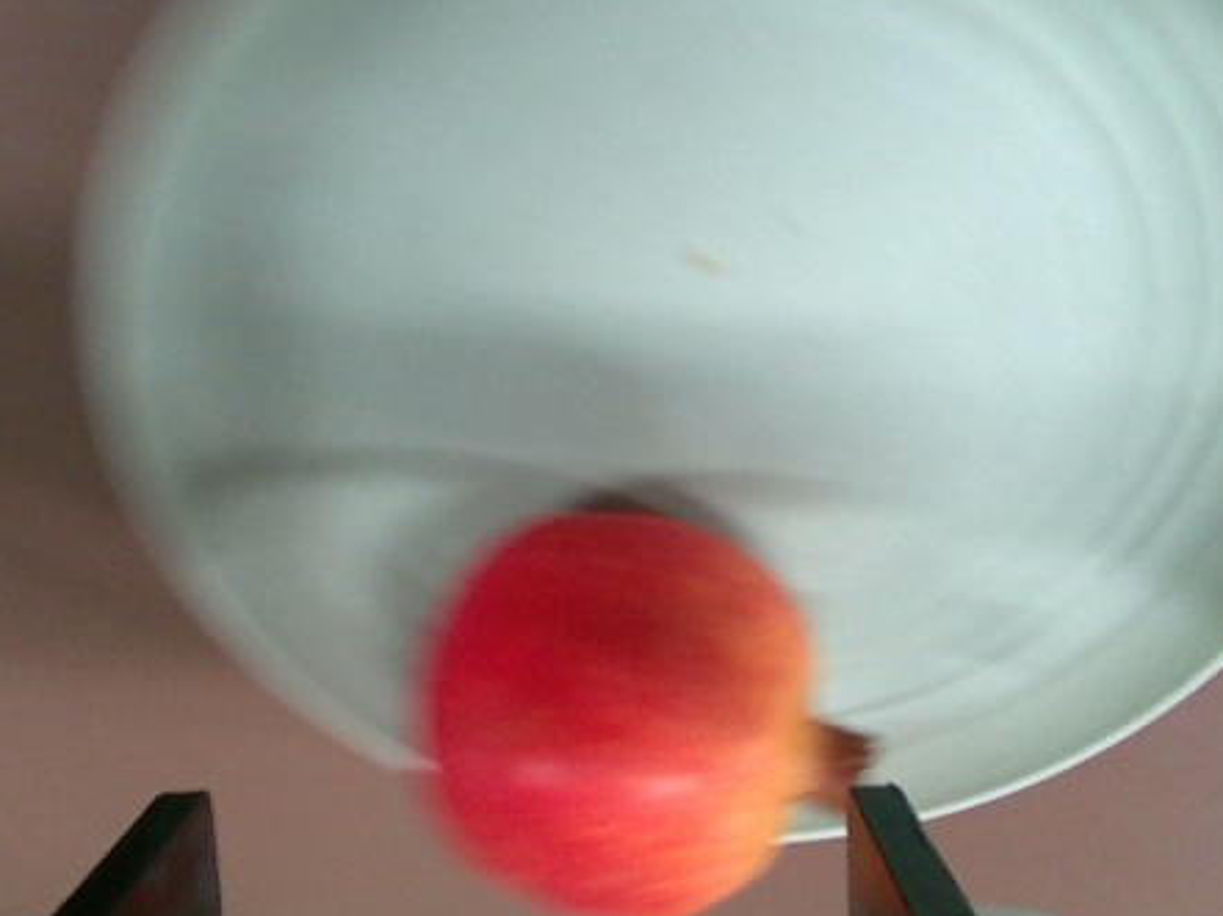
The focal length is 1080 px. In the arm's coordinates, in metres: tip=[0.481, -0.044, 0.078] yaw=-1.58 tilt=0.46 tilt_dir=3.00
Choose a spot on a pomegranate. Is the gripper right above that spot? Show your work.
Pomegranate: pixel (610, 715)
Spot straight below the gripper: (545, 720)
Gap right in the image ≈ 0.011 m
Gap up in the image ≈ 0.001 m
Image right, in the arm's axes = (cos(yaw), sin(yaw)) = (cos(-1.58), sin(-1.58)) = (-0.009, -1.000)
Image up, in the arm's axes = (-sin(yaw), cos(yaw)) = (1.000, -0.009)
Move = gap right * image right + gap up * image up = 0.011 * (-0.009, -1.000) + 0.001 * (1.000, -0.009) = (0.001, -0.011) m
Goal = tip + move = (0.481, -0.044) + (0.001, -0.011) = (0.482, -0.055) m
Distance to move = sqrt(0.001^2 + (-0.011)^2) = 0.011 m
Lined up (within 0.02 m)? 0.011 < 0.02, so yes
